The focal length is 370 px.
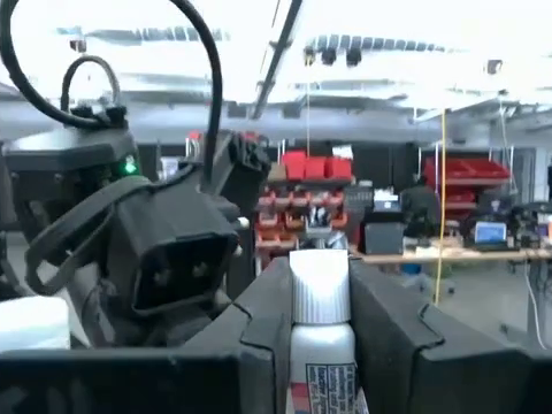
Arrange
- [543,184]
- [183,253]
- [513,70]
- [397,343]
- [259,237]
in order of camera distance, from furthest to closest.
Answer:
[543,184]
[513,70]
[259,237]
[183,253]
[397,343]

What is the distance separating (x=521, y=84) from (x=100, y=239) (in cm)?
591.6

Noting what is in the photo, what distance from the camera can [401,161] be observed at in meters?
4.902

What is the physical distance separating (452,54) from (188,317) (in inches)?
191.10

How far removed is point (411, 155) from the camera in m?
4.922

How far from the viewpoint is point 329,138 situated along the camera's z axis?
4.930m

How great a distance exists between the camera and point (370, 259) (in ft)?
6.955

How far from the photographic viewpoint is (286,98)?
484.0 cm

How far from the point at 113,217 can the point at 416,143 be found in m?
5.215

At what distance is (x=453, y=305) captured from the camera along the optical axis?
11.418ft

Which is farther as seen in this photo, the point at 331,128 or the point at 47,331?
the point at 331,128

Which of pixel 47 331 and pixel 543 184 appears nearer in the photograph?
pixel 47 331

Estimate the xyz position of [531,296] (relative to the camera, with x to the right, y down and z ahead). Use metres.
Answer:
(1.757, 0.612, 2.512)

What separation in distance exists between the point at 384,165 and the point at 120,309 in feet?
16.281

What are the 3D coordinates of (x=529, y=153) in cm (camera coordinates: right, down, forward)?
(341.9, -72.1, 494.4)

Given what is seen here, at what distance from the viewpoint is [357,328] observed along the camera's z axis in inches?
3.40

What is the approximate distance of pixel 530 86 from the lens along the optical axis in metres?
4.889

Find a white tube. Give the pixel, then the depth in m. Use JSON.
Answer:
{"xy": [320, 328], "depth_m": 0.090}
